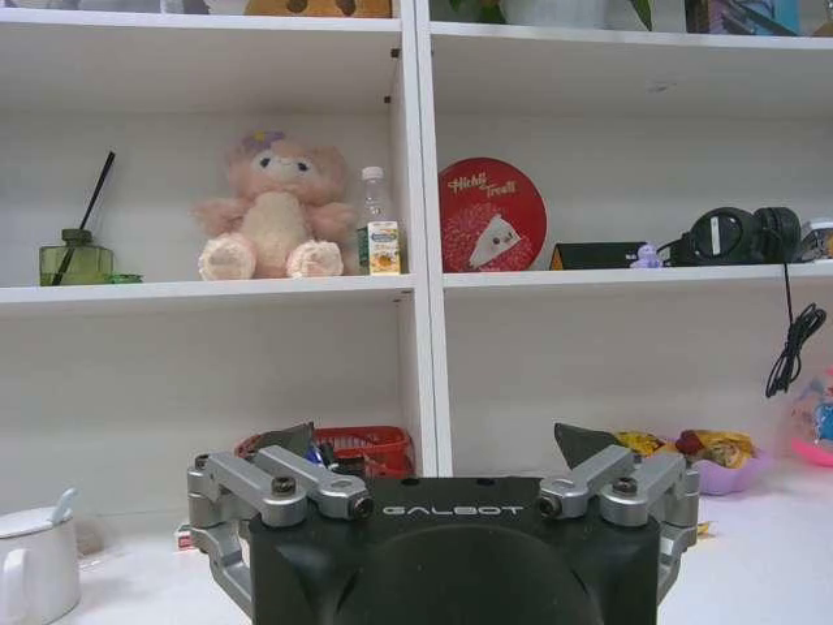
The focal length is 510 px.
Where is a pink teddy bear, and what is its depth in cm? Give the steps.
Position in the image: (284, 227)
Edges: (195, 208), (340, 202)
Span in pixels = √((340 − 195)² + (208 − 202)²) = 145 px
Actual span ≈ 20.8 cm
Distance = focal length × actual span ÷ span in pixels = 510 × 20.8 ÷ 145 = 73.2 cm
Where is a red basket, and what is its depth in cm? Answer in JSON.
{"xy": [380, 458], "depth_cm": 69.5}
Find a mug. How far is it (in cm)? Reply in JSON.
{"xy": [39, 556], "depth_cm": 47.9}
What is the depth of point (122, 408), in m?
0.811
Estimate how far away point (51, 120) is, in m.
0.815
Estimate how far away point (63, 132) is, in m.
0.817
